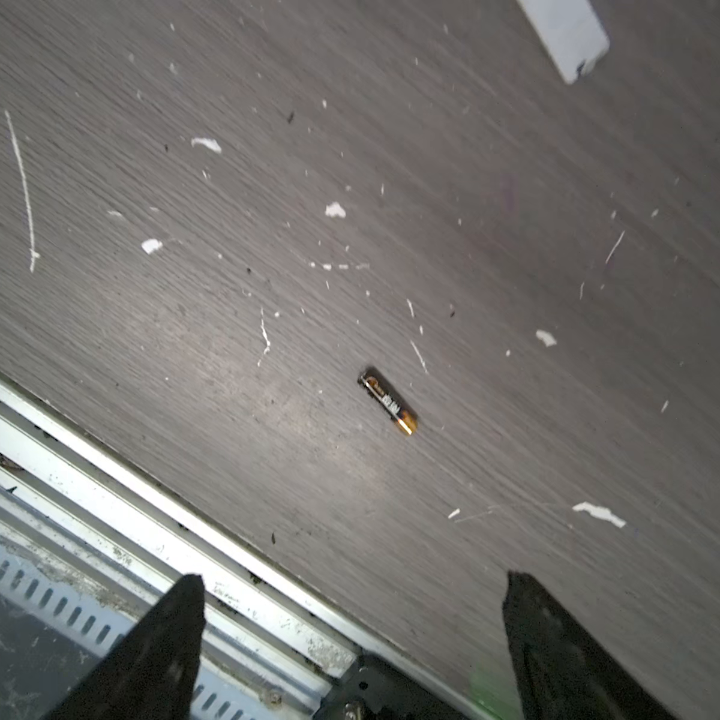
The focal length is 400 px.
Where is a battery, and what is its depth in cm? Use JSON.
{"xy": [370, 378], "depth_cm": 23.1}
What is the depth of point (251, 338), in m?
0.238
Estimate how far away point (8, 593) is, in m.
0.274
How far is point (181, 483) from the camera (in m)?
0.257
